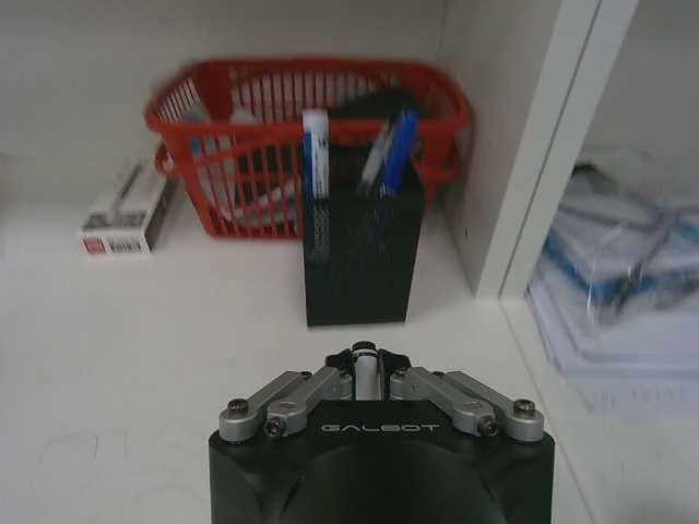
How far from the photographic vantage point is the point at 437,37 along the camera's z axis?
428 mm

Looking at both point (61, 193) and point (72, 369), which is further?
point (61, 193)

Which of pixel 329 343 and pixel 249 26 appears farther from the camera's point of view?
pixel 249 26

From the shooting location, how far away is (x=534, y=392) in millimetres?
269

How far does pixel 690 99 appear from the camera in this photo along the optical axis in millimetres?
478

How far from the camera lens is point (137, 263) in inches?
14.08

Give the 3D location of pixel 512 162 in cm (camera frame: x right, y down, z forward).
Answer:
(10.4, -6.4, 26.2)

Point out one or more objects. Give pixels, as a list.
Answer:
- black pen (366, 354)

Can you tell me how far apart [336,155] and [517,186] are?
121 mm

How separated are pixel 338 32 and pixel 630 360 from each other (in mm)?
383

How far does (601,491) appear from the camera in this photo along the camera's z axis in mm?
223

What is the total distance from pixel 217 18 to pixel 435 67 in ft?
0.713

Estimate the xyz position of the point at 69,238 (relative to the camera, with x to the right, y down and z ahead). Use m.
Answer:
(-0.248, -0.025, 0.382)

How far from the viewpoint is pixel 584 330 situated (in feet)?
0.949

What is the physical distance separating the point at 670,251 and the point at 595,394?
0.147 m

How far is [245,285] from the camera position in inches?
13.40

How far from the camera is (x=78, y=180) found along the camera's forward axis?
18.19 inches

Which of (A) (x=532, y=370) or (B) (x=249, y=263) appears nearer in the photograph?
(A) (x=532, y=370)
